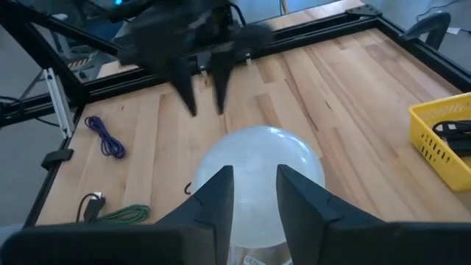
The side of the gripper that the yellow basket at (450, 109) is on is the right.
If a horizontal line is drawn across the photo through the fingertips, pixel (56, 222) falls below it.
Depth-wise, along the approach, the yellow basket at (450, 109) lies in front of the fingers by 21.4 centimeters.
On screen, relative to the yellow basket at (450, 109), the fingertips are lower.
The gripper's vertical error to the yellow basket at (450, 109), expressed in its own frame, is 2.5 centimeters down.
